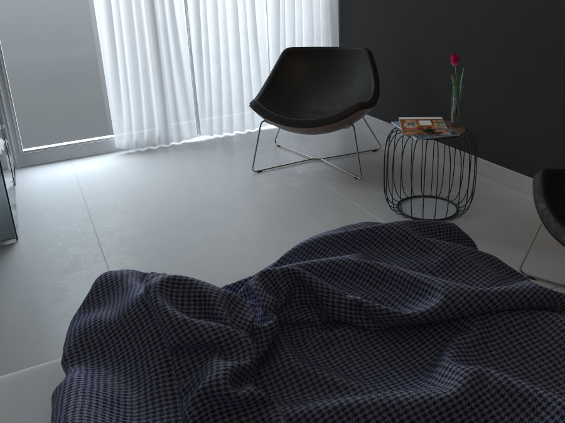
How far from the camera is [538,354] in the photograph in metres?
1.01

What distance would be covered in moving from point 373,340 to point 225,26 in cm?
327

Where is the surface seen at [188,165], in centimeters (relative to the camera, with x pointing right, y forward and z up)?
(-62, 366, 31)

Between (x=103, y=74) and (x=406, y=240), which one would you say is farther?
(x=103, y=74)

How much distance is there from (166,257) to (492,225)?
154 centimetres

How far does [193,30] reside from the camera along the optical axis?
12.6 feet

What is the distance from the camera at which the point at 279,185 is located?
327 centimetres

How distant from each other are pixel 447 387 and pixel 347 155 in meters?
2.83

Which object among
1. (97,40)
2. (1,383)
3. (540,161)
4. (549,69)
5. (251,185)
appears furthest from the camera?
(97,40)

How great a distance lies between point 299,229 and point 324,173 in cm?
76

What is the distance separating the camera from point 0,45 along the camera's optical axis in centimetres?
343

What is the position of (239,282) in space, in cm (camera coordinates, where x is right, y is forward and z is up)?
(-10, 125, -16)

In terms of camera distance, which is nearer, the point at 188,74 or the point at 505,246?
the point at 505,246

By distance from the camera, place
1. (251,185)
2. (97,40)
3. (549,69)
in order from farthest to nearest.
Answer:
(97,40)
(251,185)
(549,69)

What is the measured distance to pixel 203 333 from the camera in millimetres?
994

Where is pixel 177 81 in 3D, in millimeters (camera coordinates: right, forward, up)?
(-754, 3929, 936)

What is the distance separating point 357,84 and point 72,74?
194cm

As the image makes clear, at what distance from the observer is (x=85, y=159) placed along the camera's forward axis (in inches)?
152

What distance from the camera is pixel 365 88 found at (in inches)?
137

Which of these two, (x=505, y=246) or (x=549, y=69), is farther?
(x=549, y=69)

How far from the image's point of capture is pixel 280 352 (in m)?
1.07

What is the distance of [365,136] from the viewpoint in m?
4.06

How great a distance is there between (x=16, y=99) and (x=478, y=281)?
3.40 m
